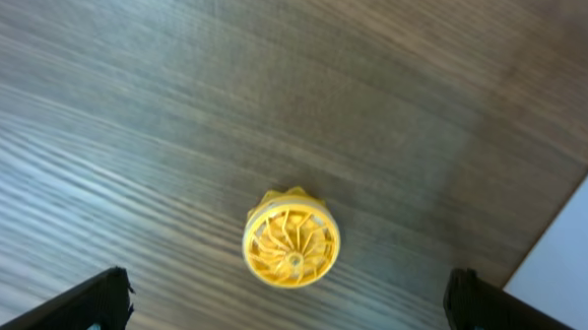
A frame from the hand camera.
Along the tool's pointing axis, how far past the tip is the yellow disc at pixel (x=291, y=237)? 6.6 centimetres
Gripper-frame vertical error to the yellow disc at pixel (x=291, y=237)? down 3.4 centimetres
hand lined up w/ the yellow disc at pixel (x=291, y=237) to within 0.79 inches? nope
